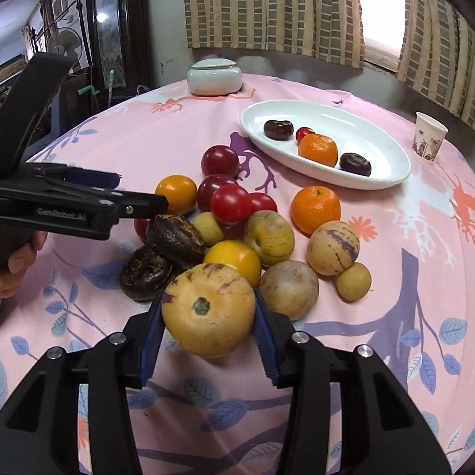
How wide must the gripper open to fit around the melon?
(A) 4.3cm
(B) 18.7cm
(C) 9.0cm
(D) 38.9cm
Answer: (A)
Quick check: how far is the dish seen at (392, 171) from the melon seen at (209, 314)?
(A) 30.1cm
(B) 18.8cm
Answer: (A)
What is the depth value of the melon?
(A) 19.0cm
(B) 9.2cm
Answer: (B)
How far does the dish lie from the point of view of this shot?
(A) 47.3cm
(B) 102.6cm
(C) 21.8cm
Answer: (C)
